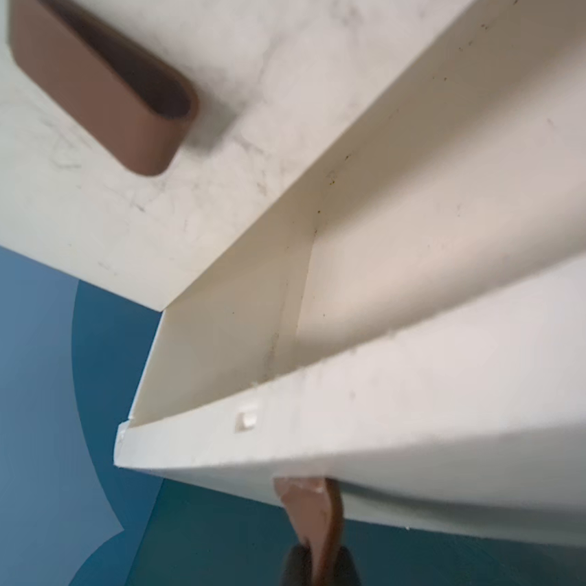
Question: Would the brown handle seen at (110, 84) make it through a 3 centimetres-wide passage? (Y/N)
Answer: Y.

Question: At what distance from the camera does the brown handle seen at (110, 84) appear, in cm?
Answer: 8.3

